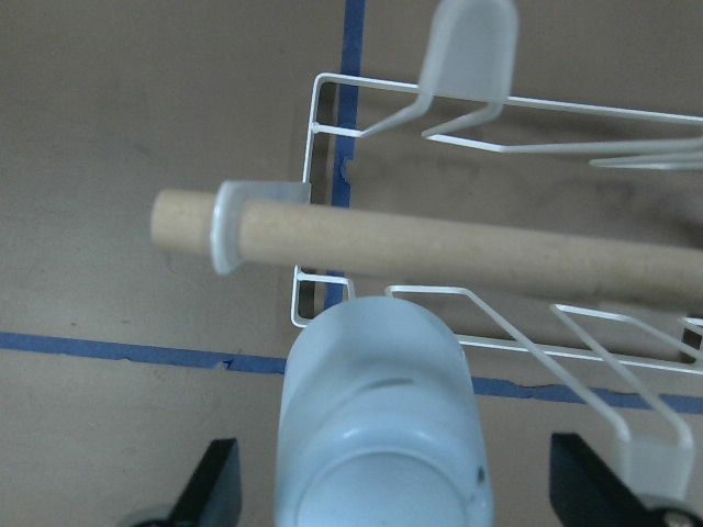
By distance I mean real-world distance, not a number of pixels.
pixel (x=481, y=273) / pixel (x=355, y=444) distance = 5.6 centimetres
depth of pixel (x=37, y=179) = 28.0 centimetres
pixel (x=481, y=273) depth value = 10.5 centimetres
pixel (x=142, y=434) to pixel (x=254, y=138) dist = 18.3 centimetres
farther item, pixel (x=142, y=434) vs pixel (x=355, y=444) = pixel (x=142, y=434)
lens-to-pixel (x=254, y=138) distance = 27.4 centimetres
